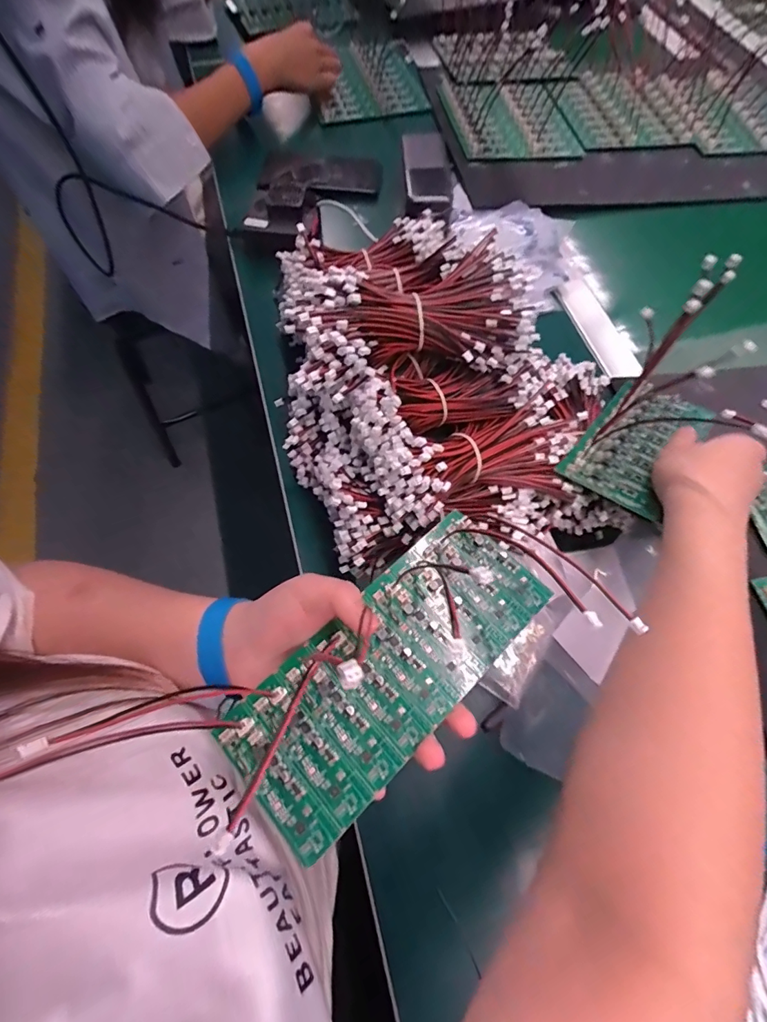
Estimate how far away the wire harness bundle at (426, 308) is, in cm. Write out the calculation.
Endpoints: (322, 316), (529, 310)
True span ≈ 14.9 cm
Span in pixels = sqrt((529 - 322)^2 + (316 - 310)^2) = 207 px
Focal length ≈ 440 px
Depth = focal length * true span / span in pixels = 440 * 14.9 / 207 = 31.7 cm
